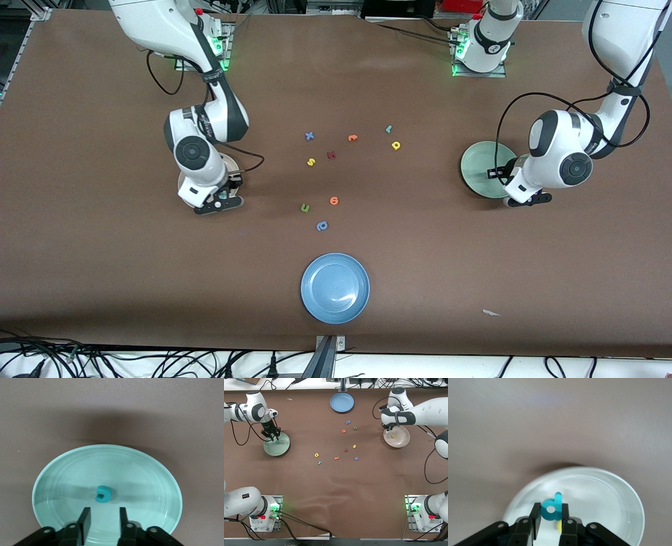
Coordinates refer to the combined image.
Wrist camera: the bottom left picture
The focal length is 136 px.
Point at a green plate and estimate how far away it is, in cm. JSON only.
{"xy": [56, 483], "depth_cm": 18.2}
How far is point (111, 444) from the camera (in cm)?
16.6
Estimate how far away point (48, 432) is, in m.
0.162
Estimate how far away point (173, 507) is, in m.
0.182
